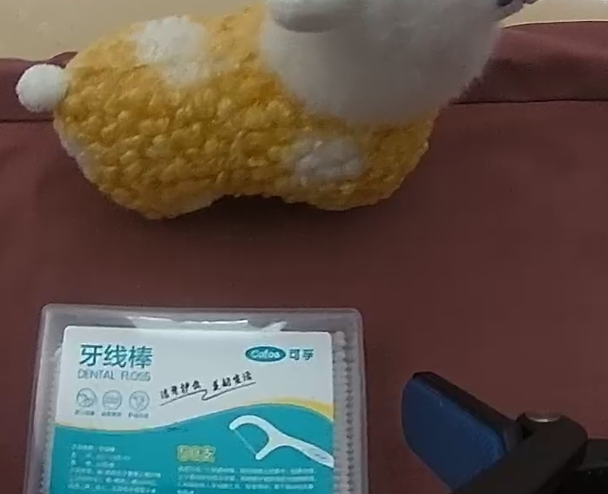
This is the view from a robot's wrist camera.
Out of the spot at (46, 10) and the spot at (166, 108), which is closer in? the spot at (166, 108)
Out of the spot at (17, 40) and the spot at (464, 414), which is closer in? the spot at (464, 414)
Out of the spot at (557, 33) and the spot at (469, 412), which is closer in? the spot at (469, 412)
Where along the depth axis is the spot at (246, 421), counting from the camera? 14.7 centimeters
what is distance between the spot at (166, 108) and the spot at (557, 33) 15.7 centimeters
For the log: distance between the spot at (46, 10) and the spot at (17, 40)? 1.8 centimeters
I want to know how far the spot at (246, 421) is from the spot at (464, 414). 5.2 centimeters
